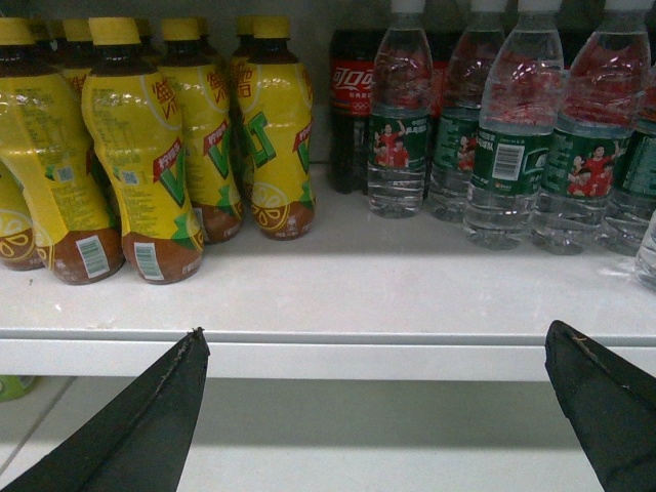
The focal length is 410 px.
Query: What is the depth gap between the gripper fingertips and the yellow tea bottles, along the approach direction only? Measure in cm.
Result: 22.1 cm
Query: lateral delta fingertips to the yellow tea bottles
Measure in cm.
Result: 14.6 cm left
